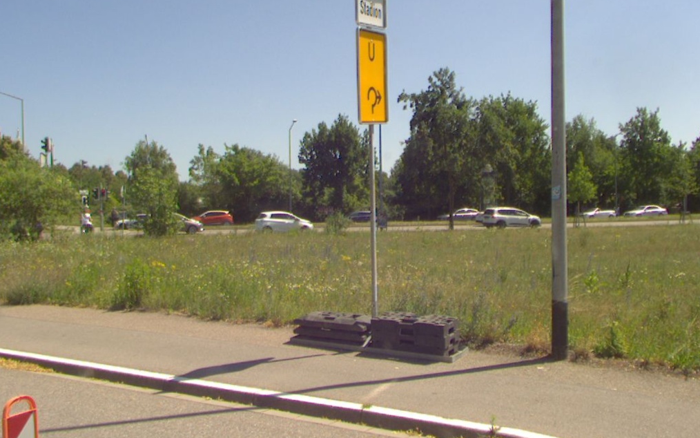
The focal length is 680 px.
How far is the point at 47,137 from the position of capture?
141ft

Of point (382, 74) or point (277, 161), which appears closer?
point (382, 74)

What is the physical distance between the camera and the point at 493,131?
147ft

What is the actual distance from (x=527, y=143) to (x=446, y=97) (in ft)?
95.5

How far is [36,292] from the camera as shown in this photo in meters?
10.7

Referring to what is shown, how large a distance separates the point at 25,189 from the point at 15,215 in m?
1.72

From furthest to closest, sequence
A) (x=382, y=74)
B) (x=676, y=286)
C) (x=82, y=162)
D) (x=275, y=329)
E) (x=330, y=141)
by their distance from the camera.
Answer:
(x=330, y=141) → (x=82, y=162) → (x=676, y=286) → (x=275, y=329) → (x=382, y=74)

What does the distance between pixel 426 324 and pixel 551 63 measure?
2.63 m

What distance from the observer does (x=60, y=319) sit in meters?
9.14

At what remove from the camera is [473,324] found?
710 centimetres

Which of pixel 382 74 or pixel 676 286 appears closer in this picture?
pixel 382 74

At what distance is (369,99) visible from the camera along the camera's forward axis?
6.99 m

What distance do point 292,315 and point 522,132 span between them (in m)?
67.7

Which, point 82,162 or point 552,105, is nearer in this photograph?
point 552,105

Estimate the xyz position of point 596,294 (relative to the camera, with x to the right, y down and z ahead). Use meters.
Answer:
(3.77, 1.11, 10.50)

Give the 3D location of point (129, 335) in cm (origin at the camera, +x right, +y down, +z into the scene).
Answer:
(-260, 131, 791)

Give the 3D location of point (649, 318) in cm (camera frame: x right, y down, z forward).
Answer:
(345, 111, 791)

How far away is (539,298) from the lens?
10.4 metres

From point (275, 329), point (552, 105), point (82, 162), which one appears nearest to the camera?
point (552, 105)

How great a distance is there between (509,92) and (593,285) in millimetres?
66192

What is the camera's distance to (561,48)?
6421 mm

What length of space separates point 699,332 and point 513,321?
1.89 metres

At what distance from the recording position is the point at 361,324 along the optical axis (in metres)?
7.03
